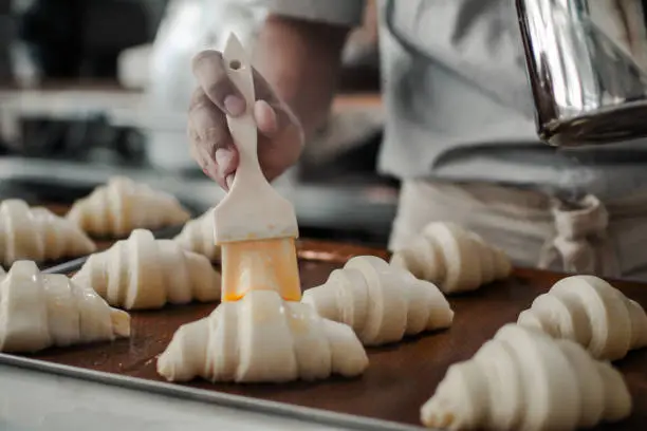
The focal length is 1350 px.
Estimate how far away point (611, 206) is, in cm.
113.3
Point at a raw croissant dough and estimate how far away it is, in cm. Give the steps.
Position in the image: (263, 343)
Endpoints: (168, 345), (361, 343)
Span in the image = sqrt((361 - 168)**2 + (345 - 343)**2) = 193 px
Physical span ~ 12.1 cm
Distance = focal length * physical span / span in the image = 1350 * 12.1 / 193 = 84.6 cm
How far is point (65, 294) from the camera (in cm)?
92.1
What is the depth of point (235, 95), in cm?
93.6
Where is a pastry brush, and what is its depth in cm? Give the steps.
Position in the image: (254, 207)
Endpoints: (233, 34), (262, 289)
Span in the image = sqrt((262 - 233)**2 + (289 - 34)**2) = 257 px
Physical span ~ 18.0 cm
Distance = focal length * physical span / span in the image = 1350 * 18.0 / 257 = 94.6 cm
